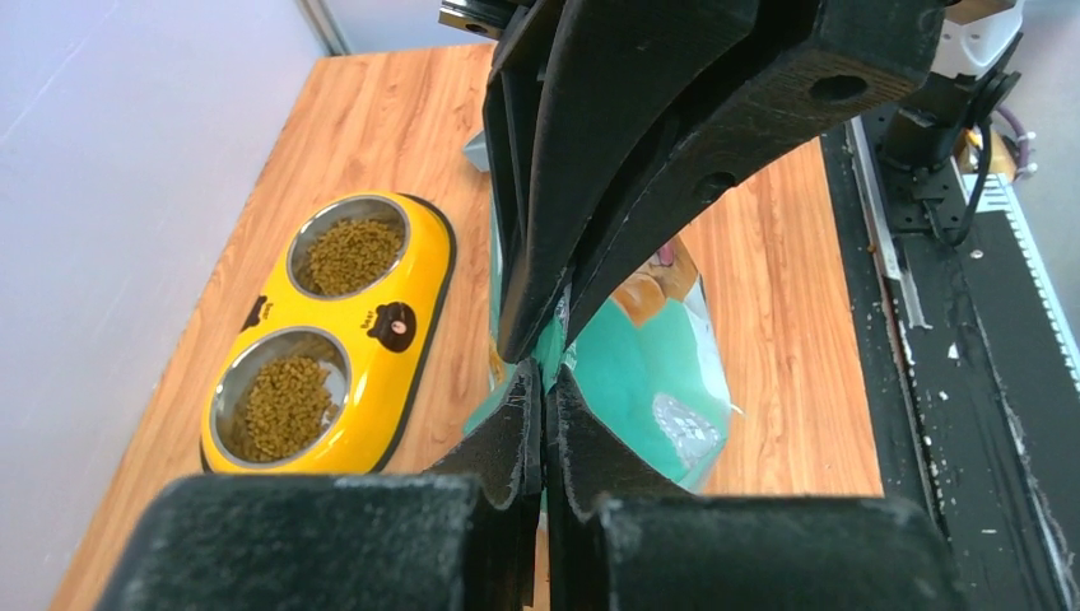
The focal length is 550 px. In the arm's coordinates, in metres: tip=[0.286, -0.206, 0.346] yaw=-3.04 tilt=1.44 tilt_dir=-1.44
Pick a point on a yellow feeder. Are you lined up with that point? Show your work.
Yellow feeder: at (366, 330)
Going straight down, the gripper lands at: (635, 551)
Gap right in the picture ≈ -0.236 m
Gap up in the picture ≈ 0.193 m
Picture right, in the arm's axes = (cos(yaw), sin(yaw)) = (cos(-3.04), sin(-3.04)) = (-0.995, -0.101)
Picture up, in the arm's axes = (-sin(yaw), cos(yaw)) = (0.101, -0.995)
Move = gap right × picture right + gap up × picture up = -0.236 × (-0.995, -0.101) + 0.193 × (0.101, -0.995) = (0.254, -0.168) m
New position = tip + move = (0.286, -0.206) + (0.254, -0.168) = (0.540, -0.374) m
Distance to move = √(0.254² + (-0.168)²) = 0.305 m
Lined up (within 0.02 m)? 0.305 ≥ 0.02, so no
